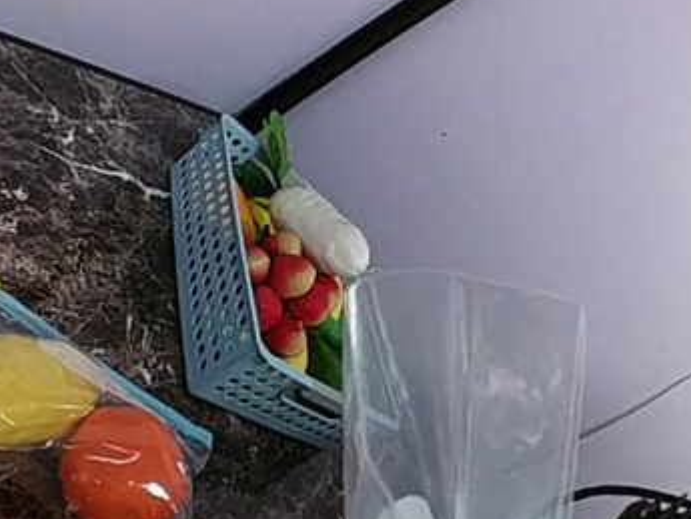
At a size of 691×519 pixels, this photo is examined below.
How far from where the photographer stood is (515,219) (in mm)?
859

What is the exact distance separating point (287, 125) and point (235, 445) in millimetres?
565

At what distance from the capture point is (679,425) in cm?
76.8

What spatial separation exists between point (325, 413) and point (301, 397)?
0.123 feet

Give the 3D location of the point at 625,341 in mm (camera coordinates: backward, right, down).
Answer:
(-800, 347, 100)

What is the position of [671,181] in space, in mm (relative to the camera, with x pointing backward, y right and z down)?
(-784, 403, -100)

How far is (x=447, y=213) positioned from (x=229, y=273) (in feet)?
1.388

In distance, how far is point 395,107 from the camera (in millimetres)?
928

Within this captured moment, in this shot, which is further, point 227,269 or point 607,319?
point 607,319

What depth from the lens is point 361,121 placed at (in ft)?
3.100

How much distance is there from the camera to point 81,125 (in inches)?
23.12

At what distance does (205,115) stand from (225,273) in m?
0.365

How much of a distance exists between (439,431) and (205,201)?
51.5 centimetres

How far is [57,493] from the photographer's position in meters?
0.359

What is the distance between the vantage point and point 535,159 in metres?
0.852

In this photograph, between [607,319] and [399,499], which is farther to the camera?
[607,319]

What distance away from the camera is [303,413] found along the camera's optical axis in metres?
0.574

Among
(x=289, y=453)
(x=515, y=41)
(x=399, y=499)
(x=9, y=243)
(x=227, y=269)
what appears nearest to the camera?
(x=399, y=499)

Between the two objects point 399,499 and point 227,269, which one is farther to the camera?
point 227,269

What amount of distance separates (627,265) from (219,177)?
507 mm

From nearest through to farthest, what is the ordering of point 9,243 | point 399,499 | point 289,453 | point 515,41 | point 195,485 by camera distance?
point 399,499
point 9,243
point 195,485
point 289,453
point 515,41

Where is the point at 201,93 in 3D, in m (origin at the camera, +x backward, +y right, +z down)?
(-0.878, -0.191, -0.219)

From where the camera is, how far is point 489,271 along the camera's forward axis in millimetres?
869
